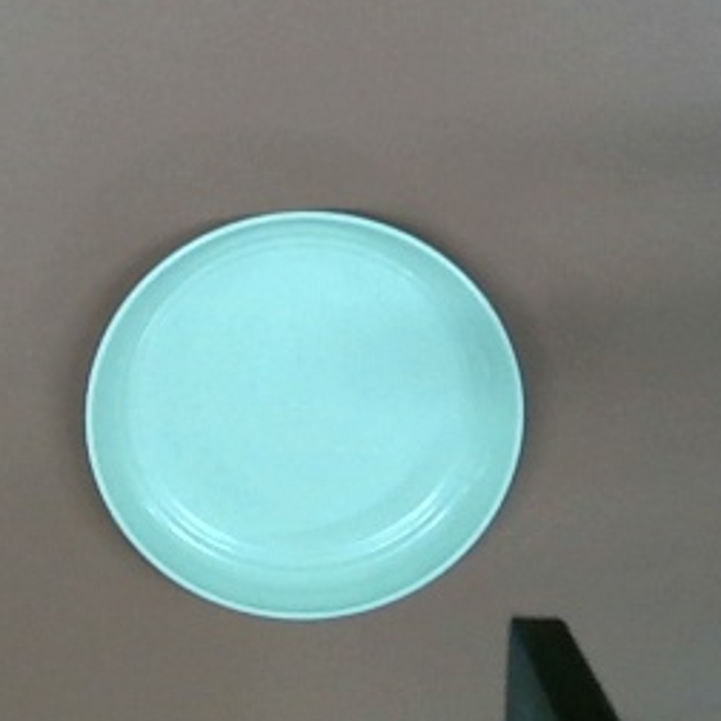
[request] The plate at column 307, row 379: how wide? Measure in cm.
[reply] roughly 19.9 centimetres
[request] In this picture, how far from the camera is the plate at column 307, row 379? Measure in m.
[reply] roughly 0.520 metres
